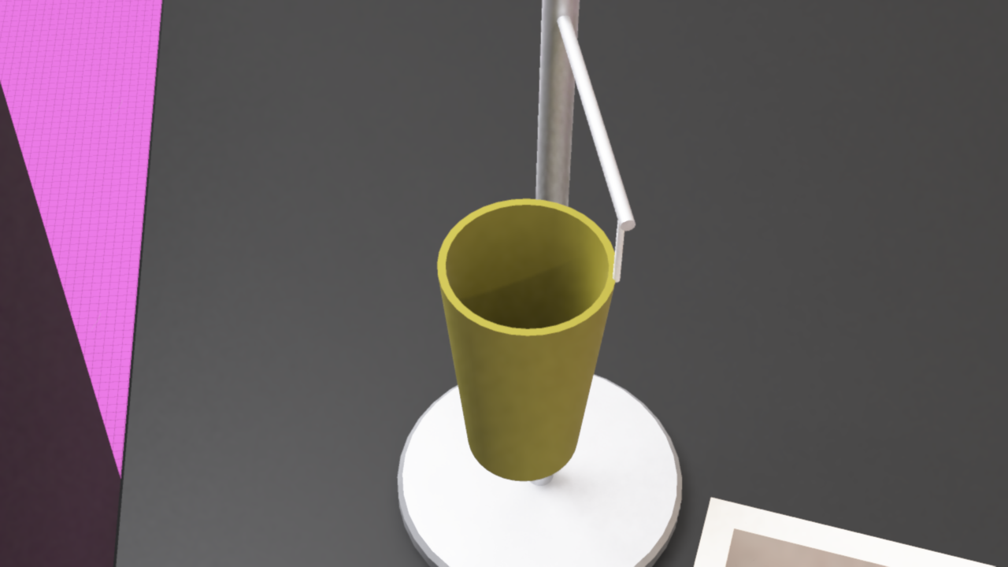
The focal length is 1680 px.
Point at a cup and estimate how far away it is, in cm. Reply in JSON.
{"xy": [522, 368], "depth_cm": 60.8}
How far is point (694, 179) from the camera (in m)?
1.061
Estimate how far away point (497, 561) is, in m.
0.867
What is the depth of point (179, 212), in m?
1.040
